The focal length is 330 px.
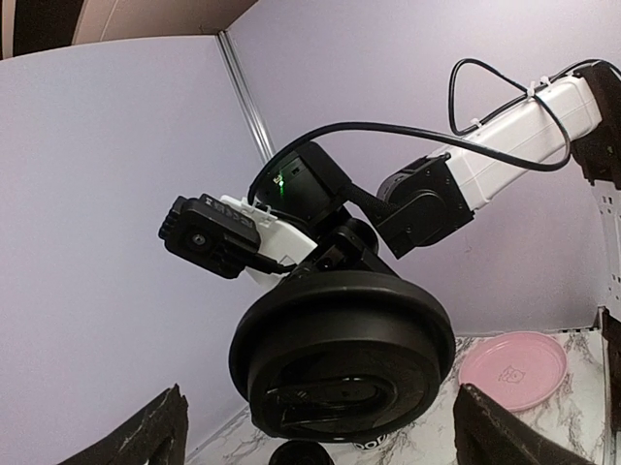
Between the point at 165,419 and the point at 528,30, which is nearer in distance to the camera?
the point at 165,419

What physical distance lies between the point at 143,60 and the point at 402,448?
97.9cm

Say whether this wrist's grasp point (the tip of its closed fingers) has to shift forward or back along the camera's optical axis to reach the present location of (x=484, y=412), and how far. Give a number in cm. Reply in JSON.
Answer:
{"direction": "back", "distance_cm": 2.1}

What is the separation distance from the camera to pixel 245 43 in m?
0.793

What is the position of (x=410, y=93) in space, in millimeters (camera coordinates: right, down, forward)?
(192, -297, 603)

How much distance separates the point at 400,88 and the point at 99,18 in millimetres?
2147

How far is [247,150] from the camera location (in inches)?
33.61

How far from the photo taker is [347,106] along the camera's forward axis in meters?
0.701

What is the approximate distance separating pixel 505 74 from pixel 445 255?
407 mm

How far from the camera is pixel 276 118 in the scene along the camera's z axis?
83.8 cm

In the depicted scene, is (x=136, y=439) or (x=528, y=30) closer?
(x=136, y=439)

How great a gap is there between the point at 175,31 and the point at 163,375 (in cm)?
248.8

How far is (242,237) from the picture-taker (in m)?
0.178

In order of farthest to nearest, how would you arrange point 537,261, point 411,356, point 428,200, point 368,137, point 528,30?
point 368,137
point 537,261
point 528,30
point 428,200
point 411,356

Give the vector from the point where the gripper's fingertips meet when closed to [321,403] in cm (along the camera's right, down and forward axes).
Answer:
(0.1, 0.8, 1.8)

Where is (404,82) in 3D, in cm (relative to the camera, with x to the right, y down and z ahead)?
(17.9, -32.0, 60.2)

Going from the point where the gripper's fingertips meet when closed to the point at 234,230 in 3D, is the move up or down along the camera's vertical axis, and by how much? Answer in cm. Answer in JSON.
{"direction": "up", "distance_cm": 5.8}

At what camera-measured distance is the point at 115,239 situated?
22.77 inches

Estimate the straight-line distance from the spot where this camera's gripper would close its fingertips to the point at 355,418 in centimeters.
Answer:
3.1

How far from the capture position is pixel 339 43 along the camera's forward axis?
645 mm

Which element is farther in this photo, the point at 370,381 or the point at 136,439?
the point at 370,381

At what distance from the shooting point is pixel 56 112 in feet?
1.626

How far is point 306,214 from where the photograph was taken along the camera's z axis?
9.90 inches

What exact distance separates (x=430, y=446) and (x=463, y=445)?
0.444 metres

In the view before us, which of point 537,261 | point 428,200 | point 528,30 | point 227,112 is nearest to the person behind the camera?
point 428,200

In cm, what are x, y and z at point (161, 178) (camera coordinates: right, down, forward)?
(-34.6, -13.5, 66.8)

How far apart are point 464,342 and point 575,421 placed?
32.2 centimetres
